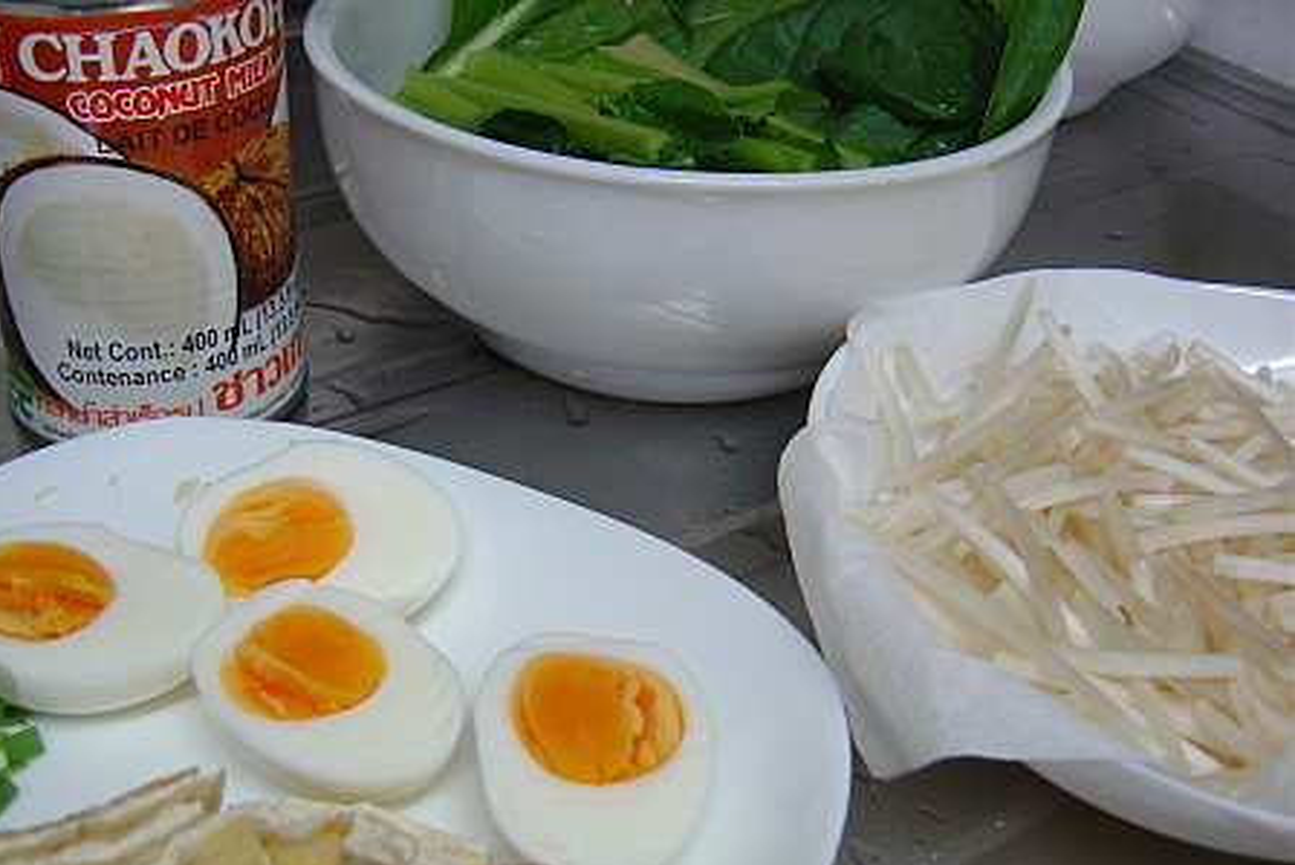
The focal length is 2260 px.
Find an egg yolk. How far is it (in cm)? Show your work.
Position in the image: (596, 716)
Edges: (513, 698), (680, 736)
Apparent span = sqrt((680 - 513)**2 + (736 - 698)**2) = 171 px
Physical span ~ 3.0 cm
Distance from the camera = focal length * physical span / apparent span = 2260 * 3.0 / 171 = 39.6 cm
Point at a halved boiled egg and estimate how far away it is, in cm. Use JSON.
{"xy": [70, 614], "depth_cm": 40.6}
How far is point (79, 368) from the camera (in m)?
0.446
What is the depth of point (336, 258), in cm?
57.4
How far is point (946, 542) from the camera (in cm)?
43.0
